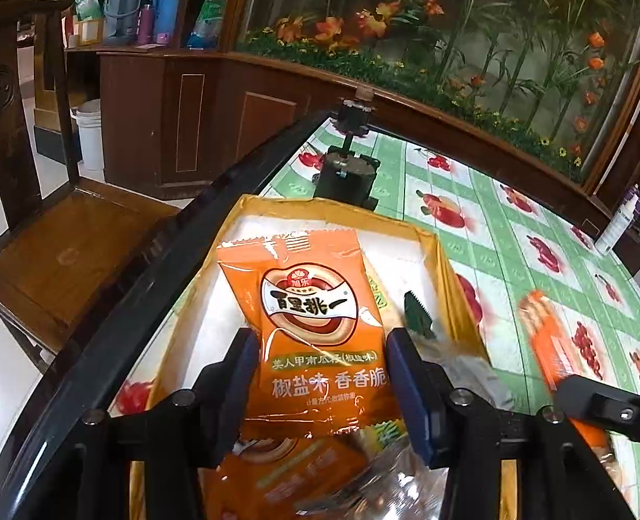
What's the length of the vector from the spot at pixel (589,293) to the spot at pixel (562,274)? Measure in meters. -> 0.071 meters
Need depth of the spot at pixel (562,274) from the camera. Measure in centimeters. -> 40.9 centimeters
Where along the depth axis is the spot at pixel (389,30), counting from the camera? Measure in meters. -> 0.999 meters
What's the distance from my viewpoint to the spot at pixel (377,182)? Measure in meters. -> 0.442 meters
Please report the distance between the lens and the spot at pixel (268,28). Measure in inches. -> 42.6 inches
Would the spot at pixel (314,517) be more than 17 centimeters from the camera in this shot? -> no
